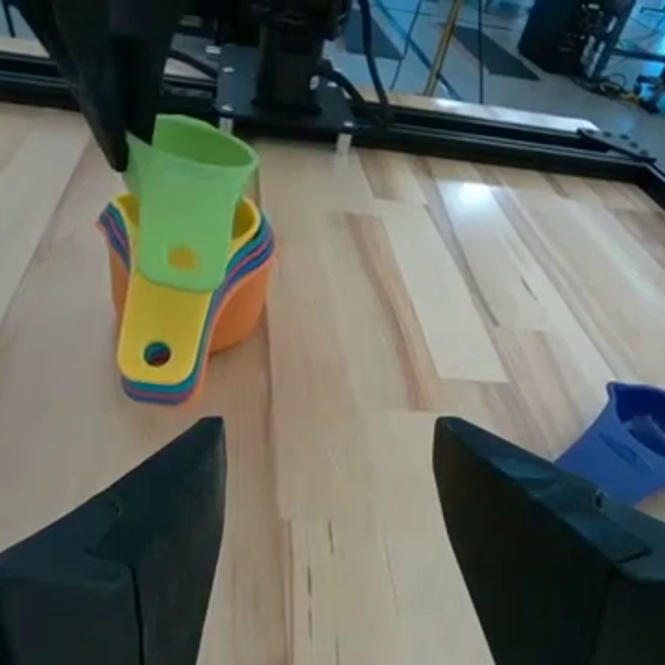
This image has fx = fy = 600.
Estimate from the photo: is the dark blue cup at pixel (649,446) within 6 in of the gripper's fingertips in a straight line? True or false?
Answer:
false
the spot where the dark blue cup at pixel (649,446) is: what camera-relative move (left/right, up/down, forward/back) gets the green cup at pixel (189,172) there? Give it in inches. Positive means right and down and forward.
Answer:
8.7, 4.7, 2.4
